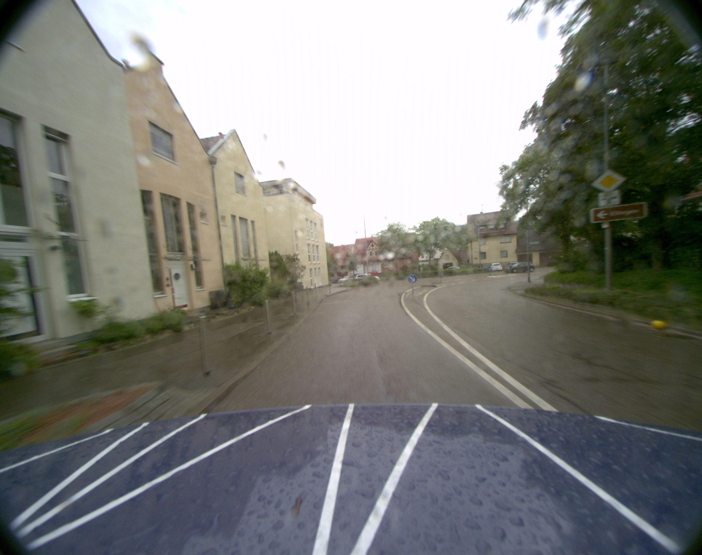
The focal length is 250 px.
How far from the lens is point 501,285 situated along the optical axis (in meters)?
23.5

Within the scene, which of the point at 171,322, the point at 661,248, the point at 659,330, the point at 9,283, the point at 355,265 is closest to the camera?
the point at 9,283

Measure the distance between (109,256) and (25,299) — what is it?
2.69 metres

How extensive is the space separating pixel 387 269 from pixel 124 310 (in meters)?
54.1

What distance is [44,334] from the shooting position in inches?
217

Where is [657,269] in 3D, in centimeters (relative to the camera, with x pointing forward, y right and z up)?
(982, 1216, 44)

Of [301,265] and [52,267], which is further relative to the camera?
[301,265]

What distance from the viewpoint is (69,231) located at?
7.20 meters

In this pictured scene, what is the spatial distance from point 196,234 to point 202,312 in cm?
363

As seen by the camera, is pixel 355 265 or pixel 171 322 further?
pixel 355 265

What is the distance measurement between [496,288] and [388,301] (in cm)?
1187

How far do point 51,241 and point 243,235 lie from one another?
9.94 meters

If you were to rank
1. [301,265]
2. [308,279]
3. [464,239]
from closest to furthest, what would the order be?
[301,265] → [308,279] → [464,239]

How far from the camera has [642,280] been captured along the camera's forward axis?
9.76 metres

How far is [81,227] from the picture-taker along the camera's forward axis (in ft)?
20.3

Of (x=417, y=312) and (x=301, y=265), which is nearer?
(x=417, y=312)

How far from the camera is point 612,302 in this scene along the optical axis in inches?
290

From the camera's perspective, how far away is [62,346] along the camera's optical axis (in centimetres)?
569

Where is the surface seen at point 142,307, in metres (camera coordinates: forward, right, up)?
(7.54, -6.43, -0.83)

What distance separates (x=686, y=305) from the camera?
566cm

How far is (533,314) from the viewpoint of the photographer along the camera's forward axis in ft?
28.1

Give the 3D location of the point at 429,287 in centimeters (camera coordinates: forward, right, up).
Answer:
(2270, 713, -70)

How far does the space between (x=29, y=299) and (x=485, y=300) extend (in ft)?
51.0
